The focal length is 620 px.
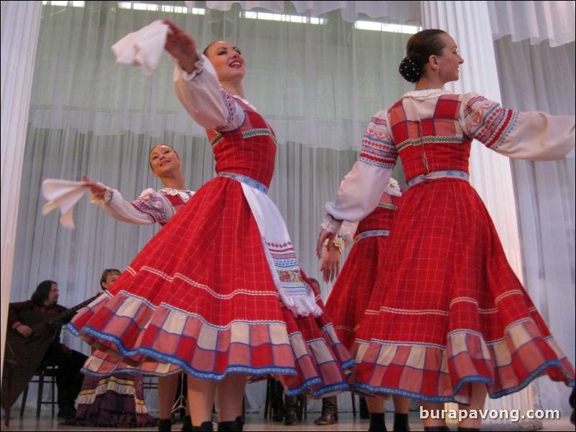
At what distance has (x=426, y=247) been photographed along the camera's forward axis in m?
2.29

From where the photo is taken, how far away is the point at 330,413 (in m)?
4.91

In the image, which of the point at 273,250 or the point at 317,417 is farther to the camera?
the point at 317,417

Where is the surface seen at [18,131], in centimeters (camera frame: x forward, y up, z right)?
(243, 33, -106)

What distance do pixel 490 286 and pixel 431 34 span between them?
44.9 inches

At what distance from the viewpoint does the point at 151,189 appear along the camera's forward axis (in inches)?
130

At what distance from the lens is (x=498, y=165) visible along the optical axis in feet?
12.8

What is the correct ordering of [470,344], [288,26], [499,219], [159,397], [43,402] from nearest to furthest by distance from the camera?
[470,344]
[159,397]
[499,219]
[43,402]
[288,26]

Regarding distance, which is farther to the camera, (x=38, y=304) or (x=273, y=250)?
(x=38, y=304)

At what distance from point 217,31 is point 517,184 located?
3.38m

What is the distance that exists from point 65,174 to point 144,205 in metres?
3.61

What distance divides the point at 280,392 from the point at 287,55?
11.2 feet

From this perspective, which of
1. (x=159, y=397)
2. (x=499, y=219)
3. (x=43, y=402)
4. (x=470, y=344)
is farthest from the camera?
(x=43, y=402)

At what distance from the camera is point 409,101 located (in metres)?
2.54

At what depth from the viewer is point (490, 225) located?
2328 mm

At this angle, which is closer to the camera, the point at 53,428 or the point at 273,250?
the point at 273,250

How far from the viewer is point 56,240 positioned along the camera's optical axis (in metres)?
6.27

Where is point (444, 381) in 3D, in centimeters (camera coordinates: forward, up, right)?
(207, -56, 53)

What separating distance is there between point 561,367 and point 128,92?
16.6 feet

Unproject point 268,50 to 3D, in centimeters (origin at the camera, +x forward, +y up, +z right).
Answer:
(652, 175, -20)

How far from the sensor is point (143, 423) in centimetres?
446

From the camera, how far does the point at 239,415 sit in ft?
6.98

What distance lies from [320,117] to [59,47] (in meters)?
2.71
